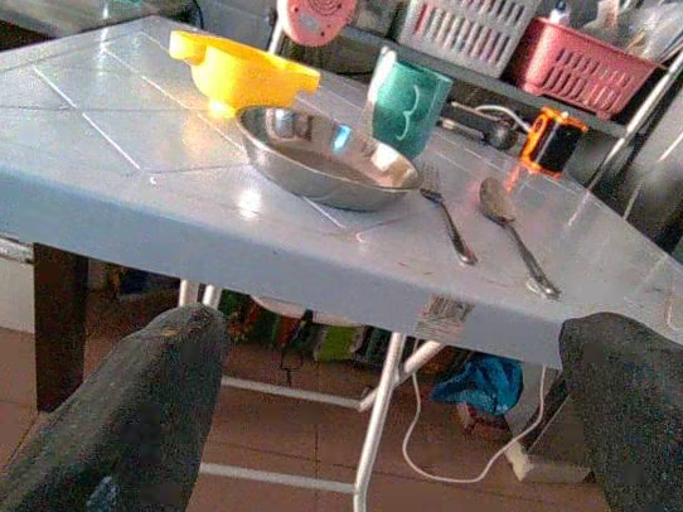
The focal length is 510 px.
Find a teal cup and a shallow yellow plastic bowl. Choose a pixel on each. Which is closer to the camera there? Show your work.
Teal cup: pixel (410, 95), depth ≈ 50.5 cm
Shallow yellow plastic bowl: pixel (236, 75), depth ≈ 45.3 cm
Compare the depths: 45.3 < 50.5
Answer: shallow yellow plastic bowl
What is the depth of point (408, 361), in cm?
91.1
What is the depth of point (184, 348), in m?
0.081
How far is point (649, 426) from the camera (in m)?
0.073
